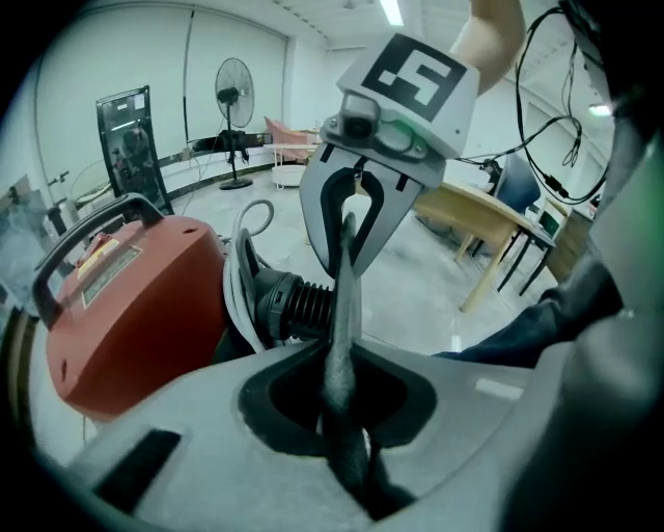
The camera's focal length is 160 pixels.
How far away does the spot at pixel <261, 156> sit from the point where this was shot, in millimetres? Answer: 2236
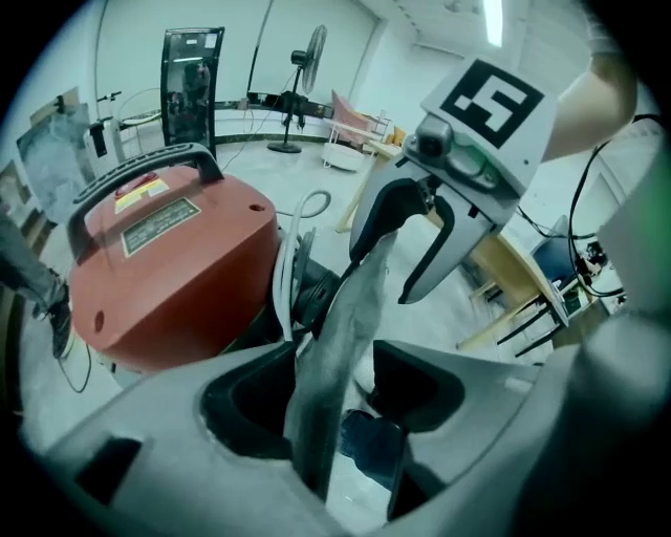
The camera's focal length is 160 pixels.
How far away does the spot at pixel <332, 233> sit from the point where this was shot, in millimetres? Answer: 847
